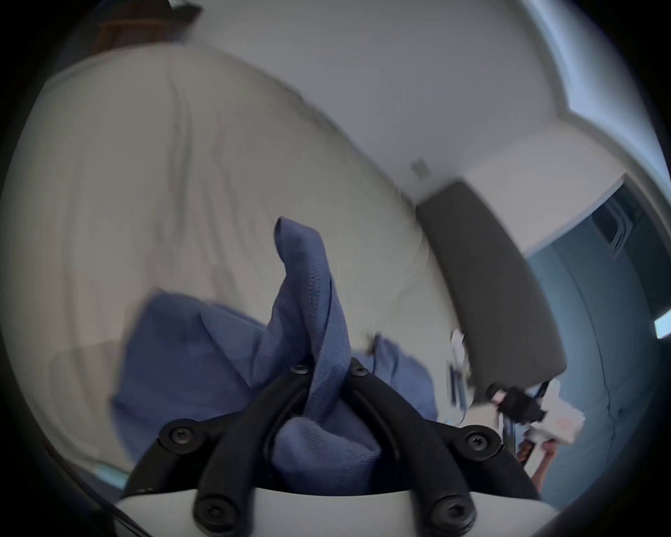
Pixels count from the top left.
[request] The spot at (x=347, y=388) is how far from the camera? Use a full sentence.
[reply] The spot at (x=347, y=388) sits 3 inches from the camera.
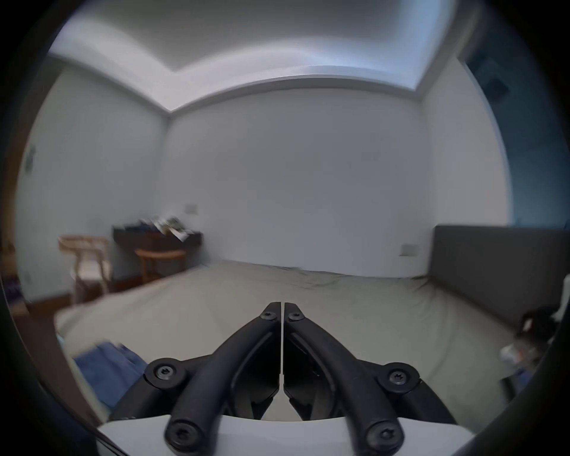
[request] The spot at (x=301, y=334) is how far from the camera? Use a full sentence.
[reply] The spot at (x=301, y=334) sits 3 inches from the camera.
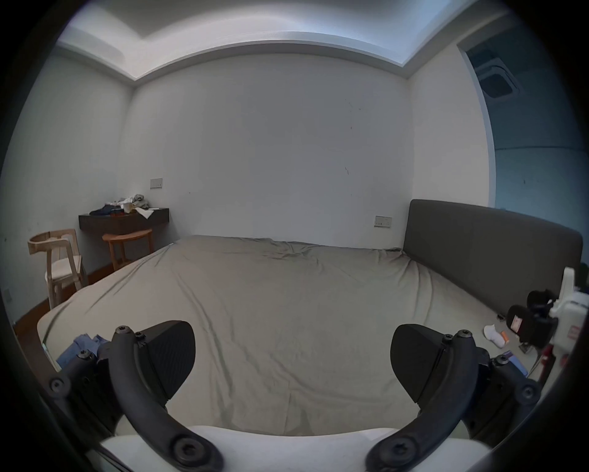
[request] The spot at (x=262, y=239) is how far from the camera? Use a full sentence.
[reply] The spot at (x=262, y=239) sits 58 inches from the camera.
